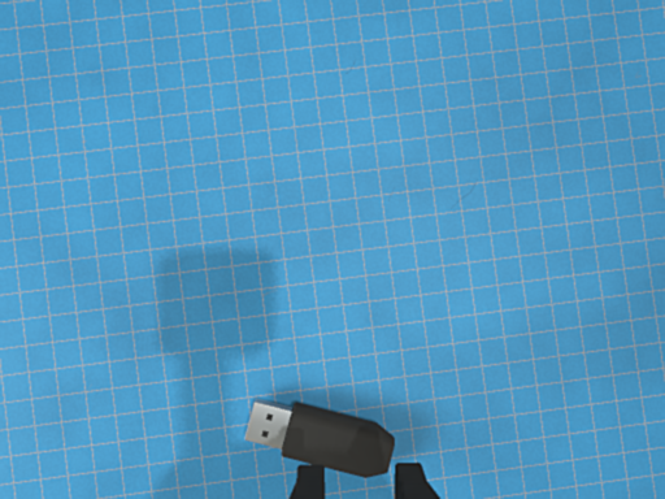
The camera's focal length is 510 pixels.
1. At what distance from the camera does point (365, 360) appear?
165 mm
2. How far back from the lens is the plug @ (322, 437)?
155 mm
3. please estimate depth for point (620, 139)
169 mm
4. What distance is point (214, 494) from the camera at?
163 mm
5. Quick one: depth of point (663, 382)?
168 mm
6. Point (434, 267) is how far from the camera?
167 mm
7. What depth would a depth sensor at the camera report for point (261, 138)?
166 mm
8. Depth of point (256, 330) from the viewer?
165 mm
